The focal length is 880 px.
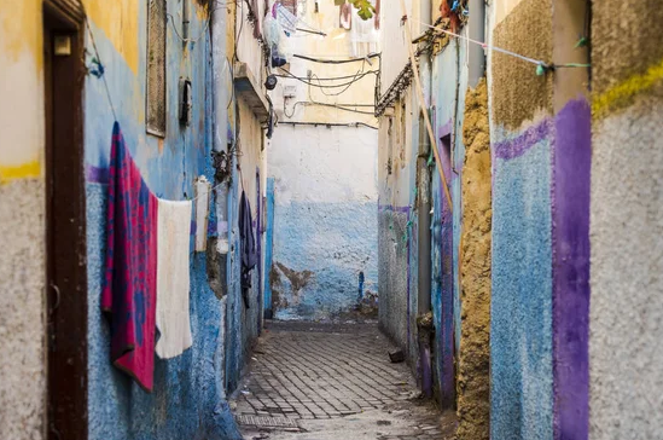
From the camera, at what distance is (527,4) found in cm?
503

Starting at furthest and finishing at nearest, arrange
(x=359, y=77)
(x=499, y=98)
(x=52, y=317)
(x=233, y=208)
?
1. (x=359, y=77)
2. (x=233, y=208)
3. (x=499, y=98)
4. (x=52, y=317)

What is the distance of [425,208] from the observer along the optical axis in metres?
10.2

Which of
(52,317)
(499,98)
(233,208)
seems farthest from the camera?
(233,208)

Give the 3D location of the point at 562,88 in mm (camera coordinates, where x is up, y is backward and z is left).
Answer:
(666, -4473, -1172)

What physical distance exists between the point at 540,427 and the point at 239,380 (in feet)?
21.8

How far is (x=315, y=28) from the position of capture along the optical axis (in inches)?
842

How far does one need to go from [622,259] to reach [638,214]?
0.76ft

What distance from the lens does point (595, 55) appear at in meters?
3.71

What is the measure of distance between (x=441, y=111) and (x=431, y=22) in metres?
1.16

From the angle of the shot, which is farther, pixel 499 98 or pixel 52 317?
pixel 499 98

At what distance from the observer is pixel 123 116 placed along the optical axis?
511 cm

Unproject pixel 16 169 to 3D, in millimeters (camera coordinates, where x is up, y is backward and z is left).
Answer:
(175, -3077, 1098)

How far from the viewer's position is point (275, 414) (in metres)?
9.45

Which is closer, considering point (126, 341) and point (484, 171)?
point (126, 341)

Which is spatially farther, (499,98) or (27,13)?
(499,98)

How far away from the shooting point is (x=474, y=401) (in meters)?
6.92

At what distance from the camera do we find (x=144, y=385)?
205 inches

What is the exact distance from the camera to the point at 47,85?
404 centimetres

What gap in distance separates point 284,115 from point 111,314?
16.9 m

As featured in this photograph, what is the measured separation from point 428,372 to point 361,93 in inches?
491

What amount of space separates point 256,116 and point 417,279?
483 cm

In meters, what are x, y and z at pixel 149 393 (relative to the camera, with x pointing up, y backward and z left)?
(-1.12, -5.69, 1.17)
